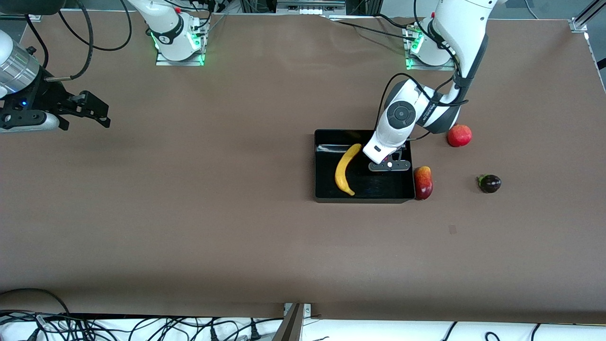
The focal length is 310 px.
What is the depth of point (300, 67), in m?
1.24
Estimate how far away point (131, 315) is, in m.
0.96
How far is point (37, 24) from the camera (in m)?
1.33
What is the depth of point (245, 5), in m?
2.11
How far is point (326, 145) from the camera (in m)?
1.15
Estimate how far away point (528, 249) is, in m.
1.03
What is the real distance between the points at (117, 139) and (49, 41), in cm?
57.6
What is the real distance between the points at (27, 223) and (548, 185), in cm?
181.6
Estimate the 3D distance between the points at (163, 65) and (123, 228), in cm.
66.1
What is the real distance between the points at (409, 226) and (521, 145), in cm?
53.8
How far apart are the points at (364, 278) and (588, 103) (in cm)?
112.5
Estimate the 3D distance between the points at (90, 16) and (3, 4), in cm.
110.9
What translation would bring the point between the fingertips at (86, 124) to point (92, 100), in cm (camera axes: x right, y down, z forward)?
6.3, -3.5, -7.5
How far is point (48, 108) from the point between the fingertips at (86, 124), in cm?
12.4
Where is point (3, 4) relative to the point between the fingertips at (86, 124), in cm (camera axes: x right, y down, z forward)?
5.2, -13.4, -24.3
